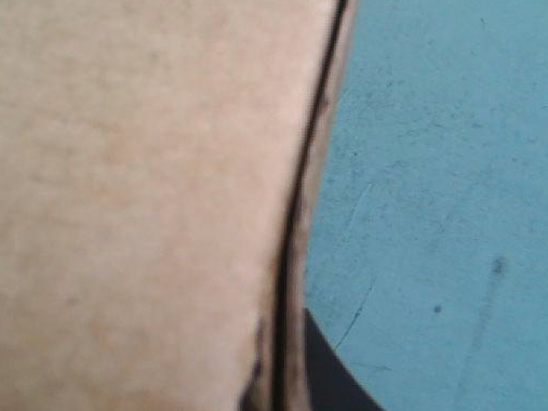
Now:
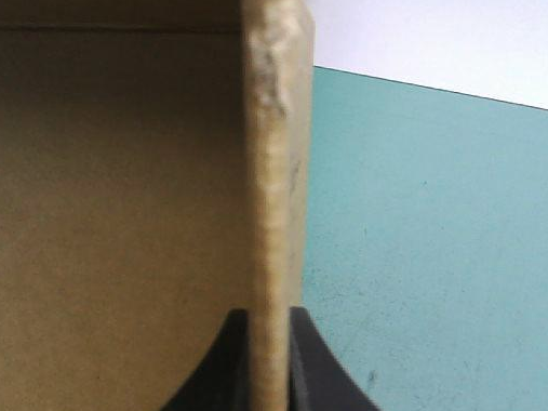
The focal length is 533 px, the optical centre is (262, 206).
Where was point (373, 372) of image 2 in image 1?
[500, 259]
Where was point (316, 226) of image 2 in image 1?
[395, 9]
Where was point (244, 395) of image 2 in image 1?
on the gripper
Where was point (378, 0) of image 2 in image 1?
out of view
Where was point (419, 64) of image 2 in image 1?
out of view
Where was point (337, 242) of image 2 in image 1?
[433, 39]
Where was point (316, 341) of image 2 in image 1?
on the gripper
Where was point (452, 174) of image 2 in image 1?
out of view
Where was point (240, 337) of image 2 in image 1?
on the gripper
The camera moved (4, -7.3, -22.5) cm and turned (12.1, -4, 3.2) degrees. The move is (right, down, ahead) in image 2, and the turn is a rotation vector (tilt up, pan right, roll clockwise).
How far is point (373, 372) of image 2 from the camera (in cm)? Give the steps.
Same point in image 1: (500, 259)
Lens distortion: small
With the camera's turn undone = (500, 259) rotated by (-12.1, 4, -3.2) degrees = (564, 365)
Parallax in x = 564 - 373 = 191 px
Pixels from centre = 564 - 262 = 302 px
Depth = (focal length × move right - pixels from centre × move ahead) / parallax = (533 × 4 - 302 × (-22.5)) / 191 = (2132 - (-6795)) / 191 = 8927 / 191 = 46.7 cm
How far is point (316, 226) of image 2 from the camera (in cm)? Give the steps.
Same point in image 1: (395, 9)
Lens distortion: small
With the camera's turn undone = (395, 9) rotated by (-12.1, 4, -3.2) degrees = (419, 119)
Parallax in y = 119 - 226 = -107 px
Pixels from centre = 119 - 206 = -87 px
Depth = (focal length × move down - pixels from centre × move ahead) / parallax = (533 × (-7.3) - (-87) × (-22.5)) / (-107) = (-3890.9 - 1957.5) / (-107) = -5848.4 / (-107) = 54.7 cm
